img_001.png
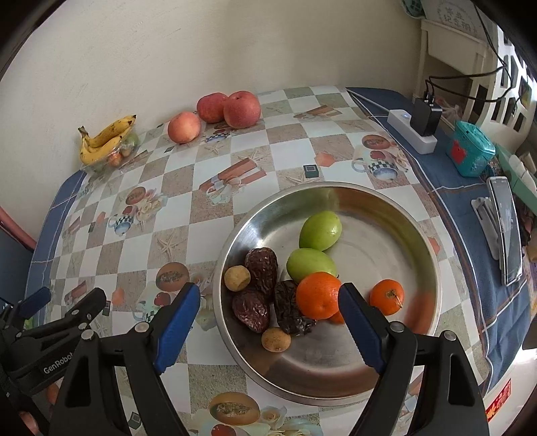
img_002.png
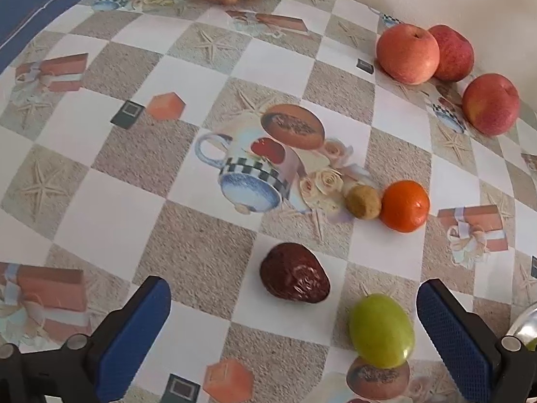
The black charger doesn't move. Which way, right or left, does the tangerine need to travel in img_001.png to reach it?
Right
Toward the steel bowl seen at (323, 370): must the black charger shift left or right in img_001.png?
Left
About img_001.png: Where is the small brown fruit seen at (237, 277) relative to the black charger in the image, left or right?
Left
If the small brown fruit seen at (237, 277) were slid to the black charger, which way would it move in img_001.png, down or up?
Up
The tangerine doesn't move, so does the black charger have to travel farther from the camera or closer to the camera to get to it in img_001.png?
Closer
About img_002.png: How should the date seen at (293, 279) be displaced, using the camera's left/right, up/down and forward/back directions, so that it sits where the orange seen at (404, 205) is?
7.8 centimetres to the right, 3.8 centimetres up, 4.0 centimetres forward
